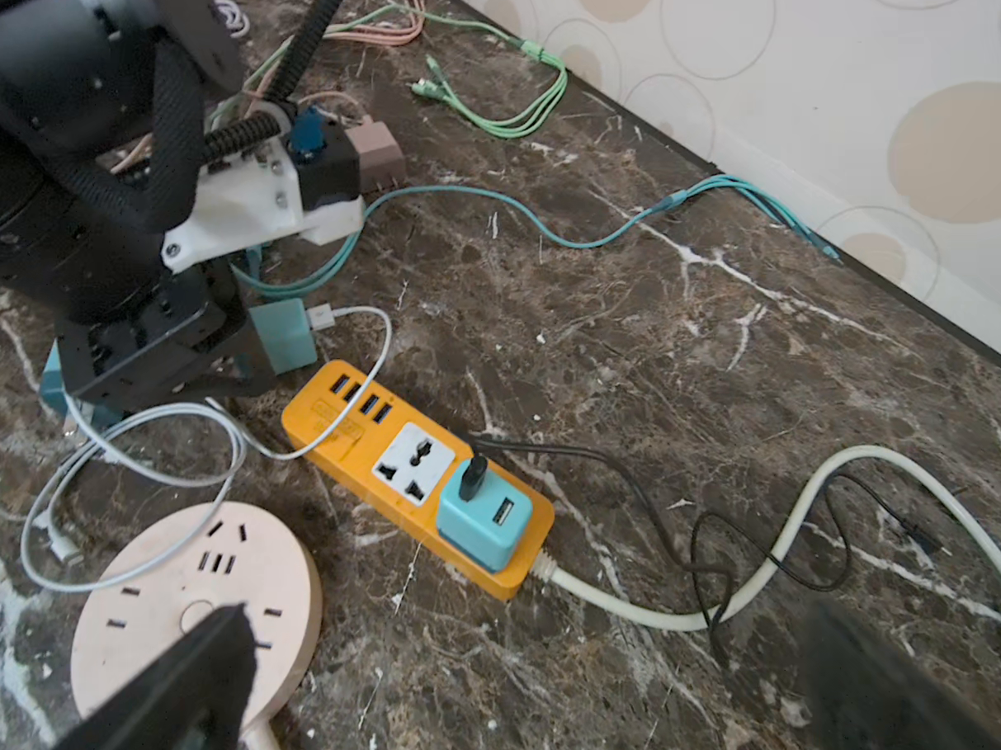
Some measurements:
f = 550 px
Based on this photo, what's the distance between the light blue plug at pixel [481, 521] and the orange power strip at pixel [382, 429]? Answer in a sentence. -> In the real scene, the light blue plug at pixel [481, 521] and the orange power strip at pixel [382, 429] are separated by 9.4 centimetres, point to point.
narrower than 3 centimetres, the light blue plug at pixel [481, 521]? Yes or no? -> no
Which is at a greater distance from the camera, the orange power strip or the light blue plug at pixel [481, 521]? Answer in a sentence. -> Comparing the light blue plug at pixel [481, 521] and the orange power strip, the more distant object is the orange power strip.
